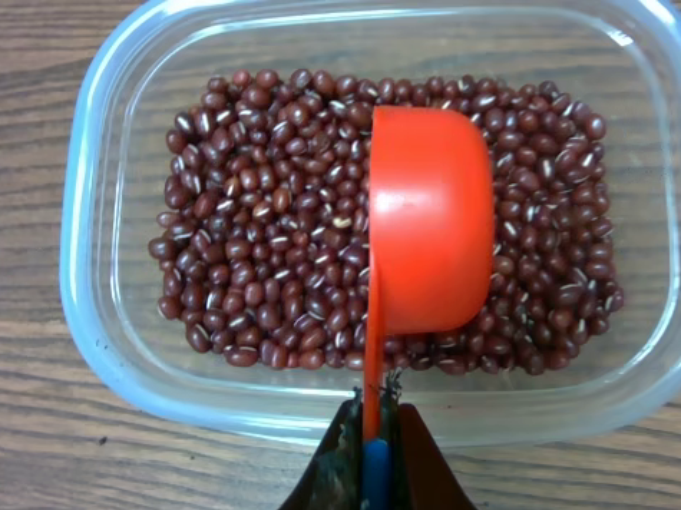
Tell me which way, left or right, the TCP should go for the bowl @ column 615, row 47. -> right
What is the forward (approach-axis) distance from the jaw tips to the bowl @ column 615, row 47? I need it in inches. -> 5.0 inches
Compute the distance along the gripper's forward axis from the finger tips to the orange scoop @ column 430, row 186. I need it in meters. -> 0.023 meters
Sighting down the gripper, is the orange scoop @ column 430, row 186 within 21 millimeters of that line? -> no
